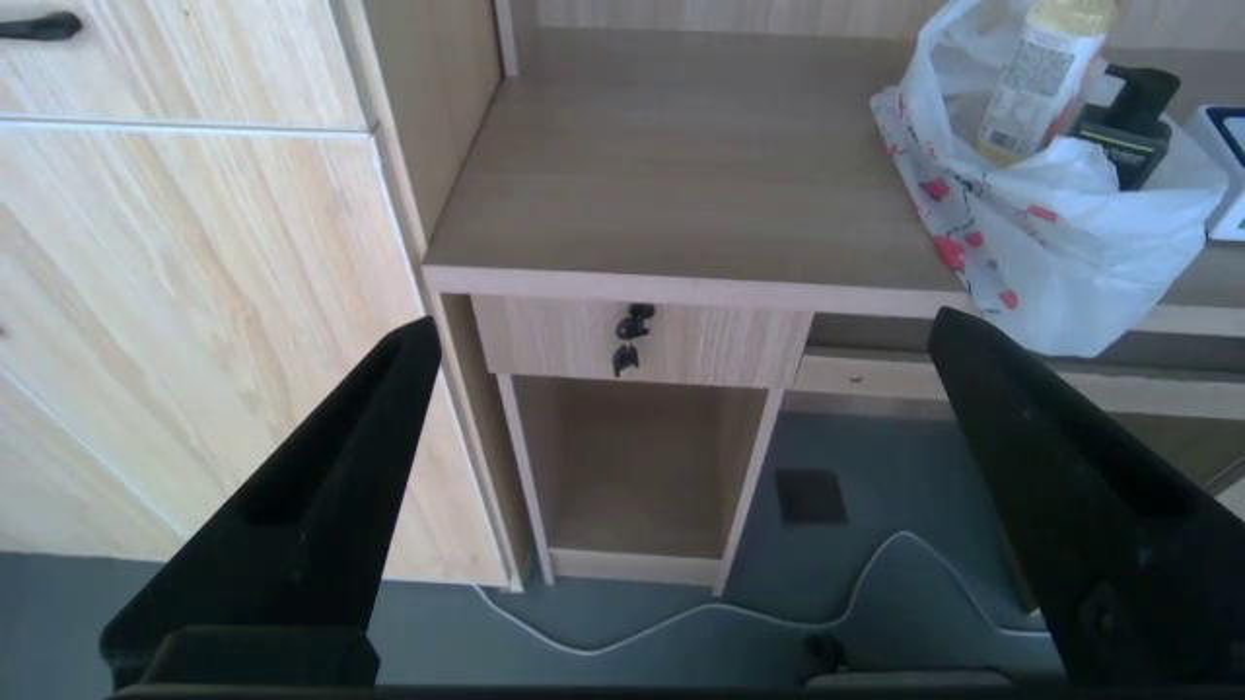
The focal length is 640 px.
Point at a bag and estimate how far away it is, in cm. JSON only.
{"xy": [1065, 249], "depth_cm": 42.2}
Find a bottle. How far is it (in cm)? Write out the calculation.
Position in the image: (1065, 30)
Edge pixels: (1011, 59), (1074, 92)
Size in pixels = √((1074 − 1011)² + (92 − 59)²) = 71 px
Real size ≈ 6.0 cm
Depth = focal length × real size ÷ size in pixels = 640 × 6.0 ÷ 71 = 54.1 cm
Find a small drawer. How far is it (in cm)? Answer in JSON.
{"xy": [711, 347], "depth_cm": 56.1}
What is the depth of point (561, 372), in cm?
59.7
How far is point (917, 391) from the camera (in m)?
0.591
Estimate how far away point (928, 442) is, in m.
1.165
